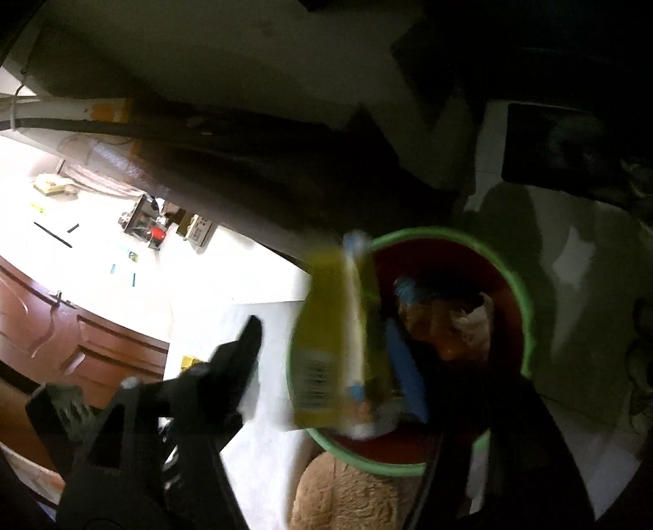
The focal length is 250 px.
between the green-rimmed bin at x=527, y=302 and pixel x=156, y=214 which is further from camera pixel x=156, y=214
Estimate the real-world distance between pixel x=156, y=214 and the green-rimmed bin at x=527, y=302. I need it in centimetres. 480 centimetres
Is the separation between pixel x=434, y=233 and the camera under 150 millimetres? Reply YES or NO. NO
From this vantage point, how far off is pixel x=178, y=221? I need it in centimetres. 201 centimetres
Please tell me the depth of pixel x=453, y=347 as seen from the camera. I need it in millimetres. 264 millimetres
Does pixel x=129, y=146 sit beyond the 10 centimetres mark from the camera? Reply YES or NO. YES
